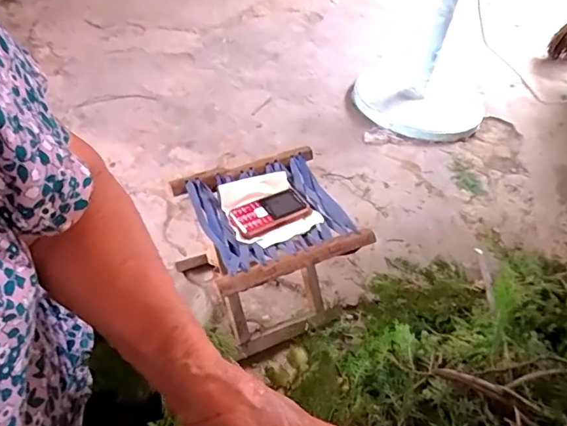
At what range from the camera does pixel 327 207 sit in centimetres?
74.5

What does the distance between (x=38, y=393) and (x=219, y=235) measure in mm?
412

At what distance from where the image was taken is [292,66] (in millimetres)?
1455

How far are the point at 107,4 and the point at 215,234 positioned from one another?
1.327 m

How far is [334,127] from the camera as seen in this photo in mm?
1305

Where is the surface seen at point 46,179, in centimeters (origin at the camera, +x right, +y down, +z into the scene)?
(-12.8, -1.8, 24.6)

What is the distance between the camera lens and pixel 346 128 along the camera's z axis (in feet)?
4.300

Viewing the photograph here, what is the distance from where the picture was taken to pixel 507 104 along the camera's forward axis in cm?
152.5

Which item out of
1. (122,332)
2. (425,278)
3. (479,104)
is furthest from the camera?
(479,104)

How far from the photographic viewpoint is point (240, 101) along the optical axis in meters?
1.317

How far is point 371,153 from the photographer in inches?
48.78

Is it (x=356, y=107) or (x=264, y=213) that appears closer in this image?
(x=264, y=213)

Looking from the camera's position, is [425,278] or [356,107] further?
[356,107]

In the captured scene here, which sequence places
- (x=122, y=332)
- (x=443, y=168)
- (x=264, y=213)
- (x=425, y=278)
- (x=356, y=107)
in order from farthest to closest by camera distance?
(x=356, y=107), (x=443, y=168), (x=425, y=278), (x=264, y=213), (x=122, y=332)

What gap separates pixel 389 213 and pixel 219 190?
0.500 m

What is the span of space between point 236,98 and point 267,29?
1.603 feet

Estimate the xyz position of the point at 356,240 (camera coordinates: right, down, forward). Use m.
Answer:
(0.109, 0.041, 0.702)

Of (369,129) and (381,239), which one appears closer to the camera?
(381,239)

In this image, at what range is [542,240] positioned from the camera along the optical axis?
107.4 cm

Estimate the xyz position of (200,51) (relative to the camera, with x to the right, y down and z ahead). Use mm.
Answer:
(-256, -499, 1436)

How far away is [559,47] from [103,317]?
186.5 centimetres

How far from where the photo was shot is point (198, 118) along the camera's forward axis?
48.24 inches

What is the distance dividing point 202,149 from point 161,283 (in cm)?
88.9
